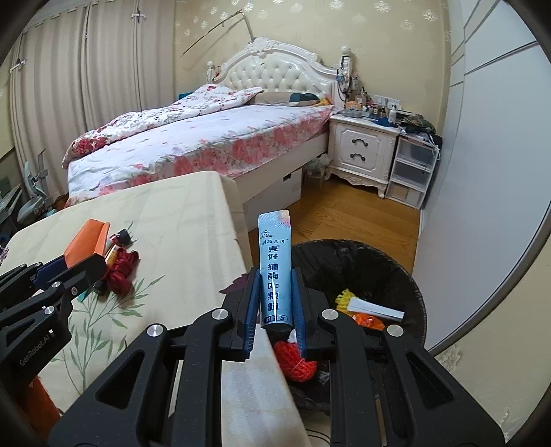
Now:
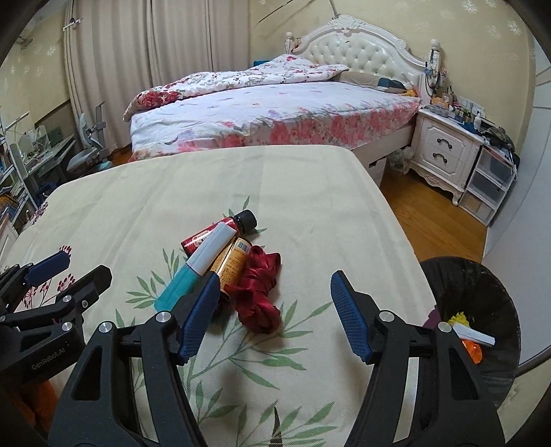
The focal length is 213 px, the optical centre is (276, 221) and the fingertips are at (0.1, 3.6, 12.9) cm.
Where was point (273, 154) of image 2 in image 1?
[158, 187]
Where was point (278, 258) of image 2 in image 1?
[136, 255]
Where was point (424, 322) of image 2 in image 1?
[227, 286]
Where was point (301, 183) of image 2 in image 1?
[167, 205]
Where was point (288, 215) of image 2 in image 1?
[152, 228]
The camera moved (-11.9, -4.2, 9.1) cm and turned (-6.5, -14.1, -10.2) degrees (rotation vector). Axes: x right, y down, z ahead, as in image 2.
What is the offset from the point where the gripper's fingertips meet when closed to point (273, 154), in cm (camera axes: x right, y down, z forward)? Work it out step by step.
Match in image 1: (158, 187)
Lens distortion: too large to triangulate
Depth by eye ~ 31.8 cm
Right of the camera ~ -0.5 cm
Down from the camera ~ -10.4 cm
From the fingertips = (right, down, depth) - fingertips = (-0.5, -10.4, 31.8) - (0.1, 3.6, 12.9) = (-0.6, -14.0, 18.9) cm
Would the fingertips close on that exact spot? no
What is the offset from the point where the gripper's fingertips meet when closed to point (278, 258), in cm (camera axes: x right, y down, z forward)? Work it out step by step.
Match in image 1: (136, 255)
Lens distortion: too large to triangulate
Depth by eye ~ 17.0 cm
Right of the camera = (x - centre x) * depth / focal length = (278 - 276) * 17.0 / 213 = 0.2 cm
Down from the camera = (y - centre y) * depth / focal length = (258 - 221) * 17.0 / 213 = 3.0 cm
From the fingertips = (right, down, depth) - fingertips = (0.2, 3.0, 17.0) - (0.1, 3.6, 12.9) = (0.1, -0.6, 4.1) cm
Would the fingertips close on that exact spot? no
